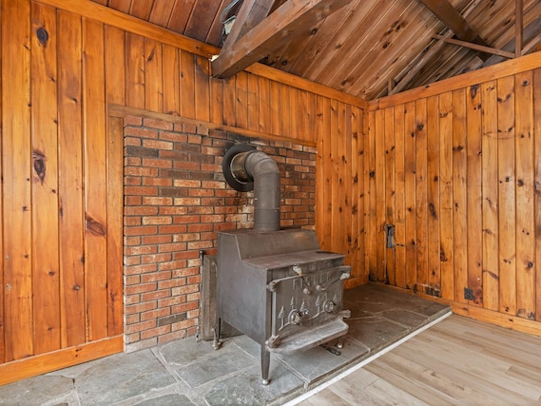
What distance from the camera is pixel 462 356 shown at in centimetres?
219

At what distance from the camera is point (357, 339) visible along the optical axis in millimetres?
2322

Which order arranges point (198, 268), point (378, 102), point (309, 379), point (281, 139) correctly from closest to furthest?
1. point (309, 379)
2. point (198, 268)
3. point (281, 139)
4. point (378, 102)

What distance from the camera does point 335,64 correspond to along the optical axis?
10.1ft

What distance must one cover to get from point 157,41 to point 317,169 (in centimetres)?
194

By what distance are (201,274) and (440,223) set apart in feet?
8.49

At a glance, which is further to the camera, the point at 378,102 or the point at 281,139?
the point at 378,102

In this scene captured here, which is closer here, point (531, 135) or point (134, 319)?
point (134, 319)

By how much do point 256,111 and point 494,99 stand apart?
7.53ft

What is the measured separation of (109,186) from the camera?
6.76ft

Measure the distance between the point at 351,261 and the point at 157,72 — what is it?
2908 millimetres

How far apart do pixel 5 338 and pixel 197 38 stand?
2475mm

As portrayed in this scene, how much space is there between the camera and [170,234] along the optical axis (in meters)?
2.26

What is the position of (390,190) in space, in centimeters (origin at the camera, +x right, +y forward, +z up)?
(151, 363, 15)

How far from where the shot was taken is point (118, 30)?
6.83 ft

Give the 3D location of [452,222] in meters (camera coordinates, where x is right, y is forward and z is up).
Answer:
(1.94, 3.08, -0.20)

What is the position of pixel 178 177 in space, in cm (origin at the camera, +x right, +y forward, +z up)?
(-73, 230, 20)

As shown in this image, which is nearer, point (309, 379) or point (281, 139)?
point (309, 379)

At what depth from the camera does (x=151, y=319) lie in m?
2.19

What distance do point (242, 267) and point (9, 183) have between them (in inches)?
59.3

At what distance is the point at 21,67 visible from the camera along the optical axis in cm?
179

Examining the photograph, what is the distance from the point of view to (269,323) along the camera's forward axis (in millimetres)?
1751

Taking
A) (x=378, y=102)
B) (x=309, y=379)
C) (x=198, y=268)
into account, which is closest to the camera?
(x=309, y=379)
